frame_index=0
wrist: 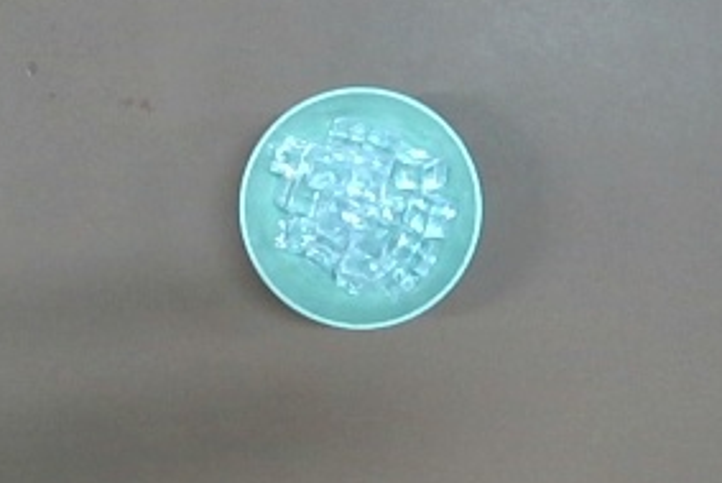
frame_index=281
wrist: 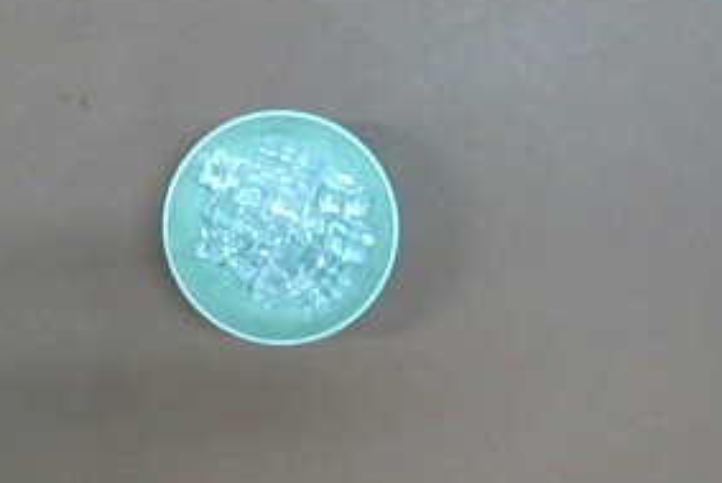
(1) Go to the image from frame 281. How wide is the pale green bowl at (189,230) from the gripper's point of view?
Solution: The width across the pale green bowl at (189,230) works out to 13.7 centimeters.
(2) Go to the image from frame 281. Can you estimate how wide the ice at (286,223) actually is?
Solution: The width of the ice at (286,223) is 10.7 centimeters.
